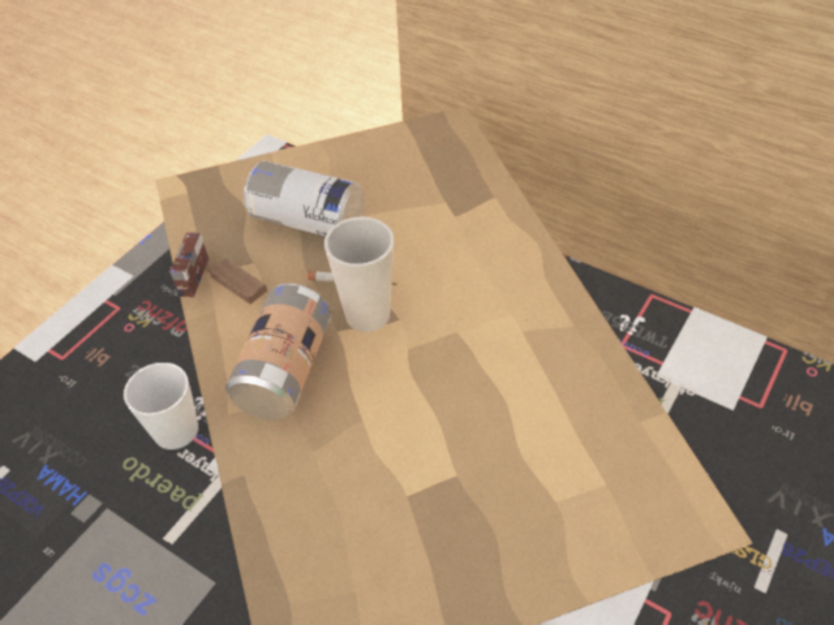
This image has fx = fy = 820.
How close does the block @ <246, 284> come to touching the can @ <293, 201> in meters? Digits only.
0.06
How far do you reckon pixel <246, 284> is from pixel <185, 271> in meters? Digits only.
0.06
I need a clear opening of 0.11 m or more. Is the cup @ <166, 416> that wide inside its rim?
no
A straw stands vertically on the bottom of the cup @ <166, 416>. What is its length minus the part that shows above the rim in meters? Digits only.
0.06
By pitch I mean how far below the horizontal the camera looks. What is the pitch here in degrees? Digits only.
50
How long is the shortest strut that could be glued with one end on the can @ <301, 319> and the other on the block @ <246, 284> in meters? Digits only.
0.04
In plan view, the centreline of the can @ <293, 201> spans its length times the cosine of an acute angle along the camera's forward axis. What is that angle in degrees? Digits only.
67
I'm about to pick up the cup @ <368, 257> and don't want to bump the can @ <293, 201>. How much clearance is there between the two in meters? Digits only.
0.07
